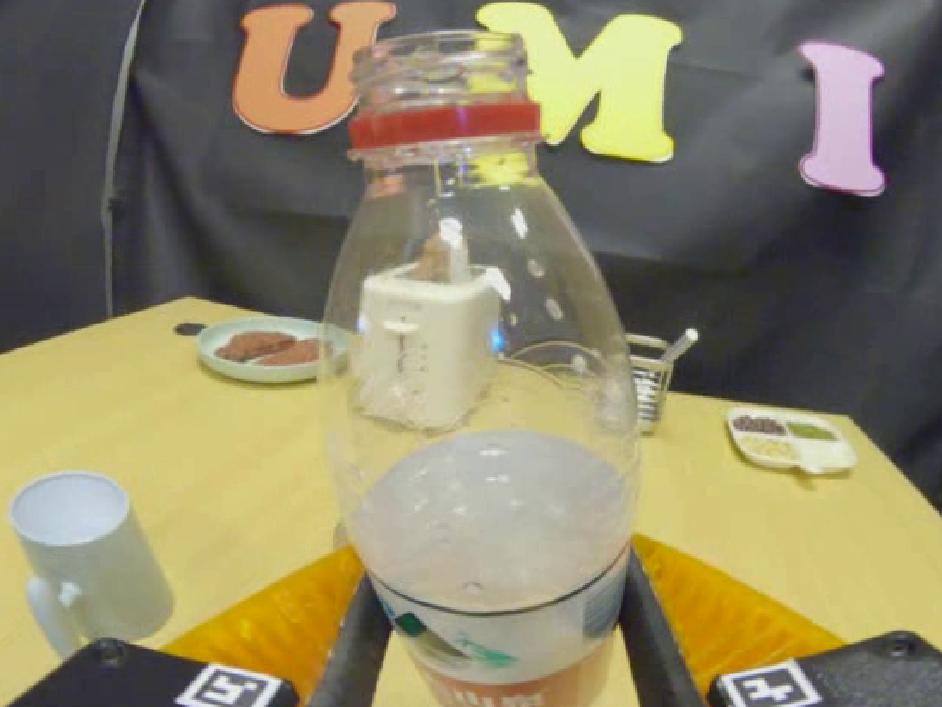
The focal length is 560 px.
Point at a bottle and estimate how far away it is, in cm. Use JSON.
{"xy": [479, 390], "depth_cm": 8.9}
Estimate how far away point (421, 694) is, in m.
0.251
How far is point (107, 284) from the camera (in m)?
1.051
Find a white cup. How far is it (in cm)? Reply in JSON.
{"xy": [98, 592], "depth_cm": 21.9}
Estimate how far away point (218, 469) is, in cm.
46.1
